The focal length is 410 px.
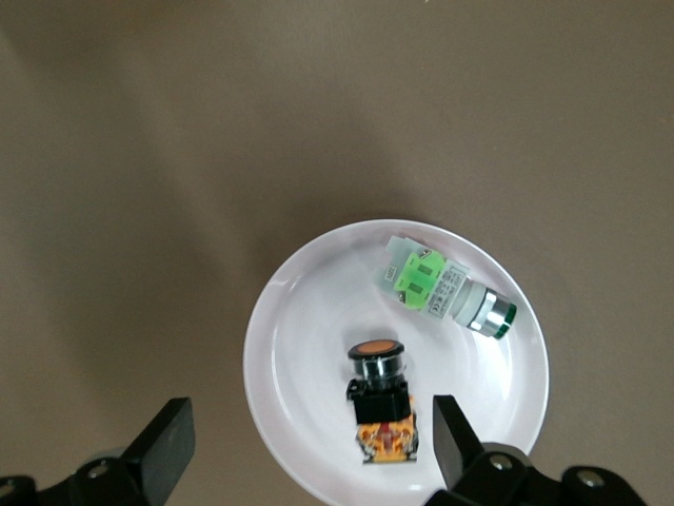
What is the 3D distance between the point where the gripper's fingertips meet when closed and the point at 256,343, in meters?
0.112

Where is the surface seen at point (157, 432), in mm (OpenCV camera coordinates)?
(-55, 54, 122)

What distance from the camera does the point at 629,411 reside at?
239mm

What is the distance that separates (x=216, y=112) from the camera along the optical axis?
0.286 metres

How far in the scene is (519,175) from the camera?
25.0 cm

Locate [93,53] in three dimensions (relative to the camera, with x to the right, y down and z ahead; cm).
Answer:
(-18.5, -15.1, 30.3)

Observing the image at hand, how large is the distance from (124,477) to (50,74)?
33.1 cm

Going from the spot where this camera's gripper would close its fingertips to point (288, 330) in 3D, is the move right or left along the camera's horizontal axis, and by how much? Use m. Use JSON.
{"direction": "left", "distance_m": 0.023}

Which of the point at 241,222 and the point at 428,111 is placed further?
the point at 241,222

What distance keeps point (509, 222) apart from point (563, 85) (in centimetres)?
8.9

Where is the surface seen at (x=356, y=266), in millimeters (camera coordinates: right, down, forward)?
(11, 7, 264)

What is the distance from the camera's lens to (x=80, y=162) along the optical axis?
1.001 ft

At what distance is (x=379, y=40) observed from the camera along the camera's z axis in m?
0.265

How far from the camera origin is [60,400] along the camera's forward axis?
0.307 m

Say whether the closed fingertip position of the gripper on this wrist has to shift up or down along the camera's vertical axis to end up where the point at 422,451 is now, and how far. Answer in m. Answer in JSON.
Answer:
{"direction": "down", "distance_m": 0.065}

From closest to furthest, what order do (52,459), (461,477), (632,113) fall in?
(461,477), (632,113), (52,459)

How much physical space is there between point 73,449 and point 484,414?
0.985ft

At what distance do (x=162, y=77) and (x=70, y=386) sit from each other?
0.241 metres

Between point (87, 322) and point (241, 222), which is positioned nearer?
point (241, 222)

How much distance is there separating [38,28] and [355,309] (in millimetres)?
323

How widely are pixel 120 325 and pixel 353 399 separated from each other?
0.183 m

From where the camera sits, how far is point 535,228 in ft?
0.817

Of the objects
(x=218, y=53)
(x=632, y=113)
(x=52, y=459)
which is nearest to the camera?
(x=632, y=113)

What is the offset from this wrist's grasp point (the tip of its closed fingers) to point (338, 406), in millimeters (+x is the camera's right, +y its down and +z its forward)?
(10, 40, 105)

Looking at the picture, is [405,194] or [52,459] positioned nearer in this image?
[405,194]

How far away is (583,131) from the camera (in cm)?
24.4

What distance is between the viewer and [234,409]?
0.283 meters
